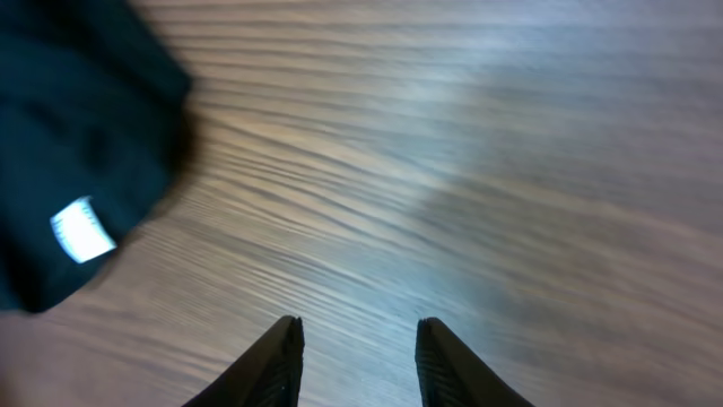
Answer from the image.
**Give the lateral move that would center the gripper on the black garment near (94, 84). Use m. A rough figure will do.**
Left by 0.14 m.

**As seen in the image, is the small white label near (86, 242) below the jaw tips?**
No.

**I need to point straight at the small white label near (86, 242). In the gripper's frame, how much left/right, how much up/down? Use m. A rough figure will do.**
Left by 0.17 m and down by 0.05 m.

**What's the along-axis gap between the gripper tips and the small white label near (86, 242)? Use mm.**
127 mm.

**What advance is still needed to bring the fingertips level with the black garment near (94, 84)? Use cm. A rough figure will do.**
12 cm.

